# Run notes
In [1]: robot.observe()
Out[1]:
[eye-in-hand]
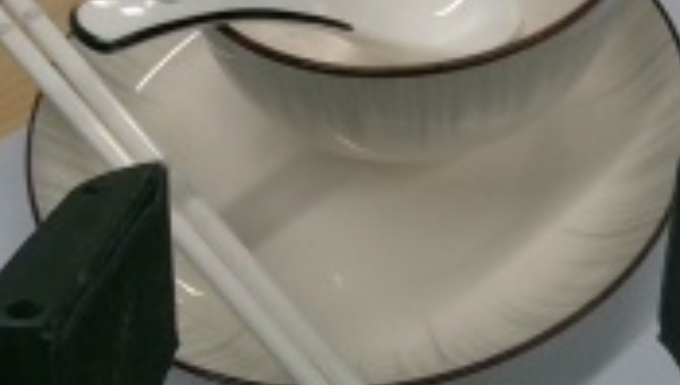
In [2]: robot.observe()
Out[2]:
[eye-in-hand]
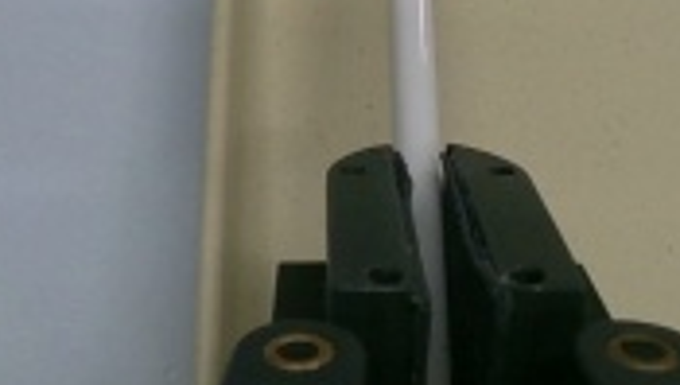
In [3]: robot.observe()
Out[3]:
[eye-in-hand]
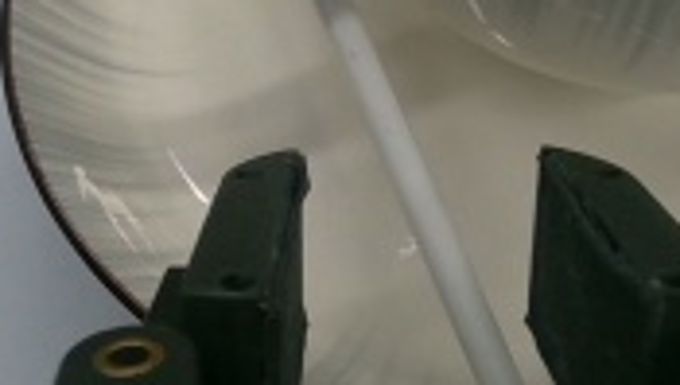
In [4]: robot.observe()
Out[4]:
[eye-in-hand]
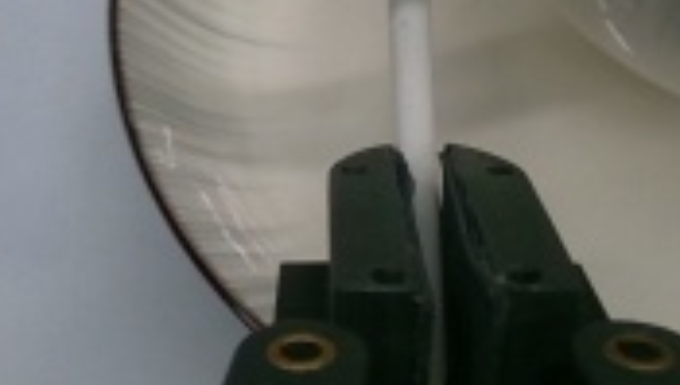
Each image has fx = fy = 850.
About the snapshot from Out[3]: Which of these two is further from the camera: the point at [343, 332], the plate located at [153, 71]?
plate located at [153, 71]
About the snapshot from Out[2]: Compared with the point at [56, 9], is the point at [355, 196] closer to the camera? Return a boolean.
true
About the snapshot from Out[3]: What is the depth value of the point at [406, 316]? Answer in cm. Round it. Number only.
14
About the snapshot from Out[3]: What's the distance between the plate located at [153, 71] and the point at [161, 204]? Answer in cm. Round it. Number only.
3
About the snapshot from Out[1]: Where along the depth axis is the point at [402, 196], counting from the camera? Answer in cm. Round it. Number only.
23
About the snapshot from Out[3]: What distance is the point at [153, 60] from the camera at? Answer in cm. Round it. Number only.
16
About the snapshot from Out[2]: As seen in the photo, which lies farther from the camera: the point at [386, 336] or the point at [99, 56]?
point at [99, 56]
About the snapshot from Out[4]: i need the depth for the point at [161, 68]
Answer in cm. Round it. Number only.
14
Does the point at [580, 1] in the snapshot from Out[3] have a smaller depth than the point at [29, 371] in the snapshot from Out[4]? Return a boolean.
true
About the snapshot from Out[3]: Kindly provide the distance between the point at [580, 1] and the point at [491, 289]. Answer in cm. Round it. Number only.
5
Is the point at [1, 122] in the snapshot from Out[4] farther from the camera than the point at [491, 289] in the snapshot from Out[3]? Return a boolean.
true
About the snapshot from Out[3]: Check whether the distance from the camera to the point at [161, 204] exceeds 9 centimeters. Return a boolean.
true
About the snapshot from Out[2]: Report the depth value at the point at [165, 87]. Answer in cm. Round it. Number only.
14
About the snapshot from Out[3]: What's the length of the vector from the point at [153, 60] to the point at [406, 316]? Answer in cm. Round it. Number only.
7
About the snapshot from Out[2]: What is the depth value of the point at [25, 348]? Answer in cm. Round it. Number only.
12
